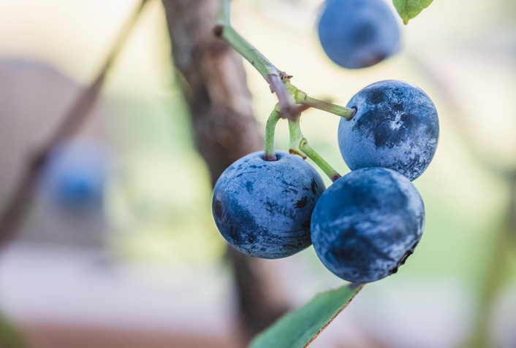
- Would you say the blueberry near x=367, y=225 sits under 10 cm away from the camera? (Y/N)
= Y.
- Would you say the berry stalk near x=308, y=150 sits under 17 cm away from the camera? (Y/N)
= Y.
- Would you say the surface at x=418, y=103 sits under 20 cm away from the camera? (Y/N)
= Y.
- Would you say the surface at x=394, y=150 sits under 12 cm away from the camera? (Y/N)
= Y.
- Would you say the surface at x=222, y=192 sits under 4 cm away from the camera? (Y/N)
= N.
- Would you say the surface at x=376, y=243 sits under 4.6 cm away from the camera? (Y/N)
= N.
